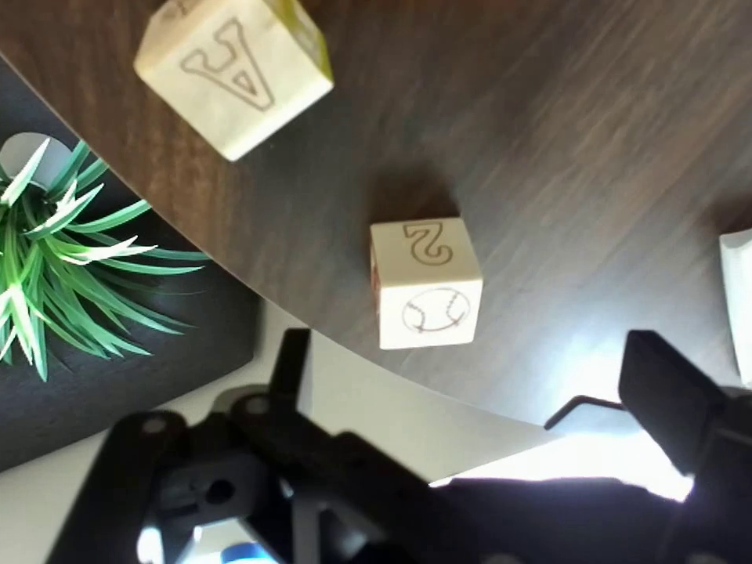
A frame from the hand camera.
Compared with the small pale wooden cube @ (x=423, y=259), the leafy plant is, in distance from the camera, farther.
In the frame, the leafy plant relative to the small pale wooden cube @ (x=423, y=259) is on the left.
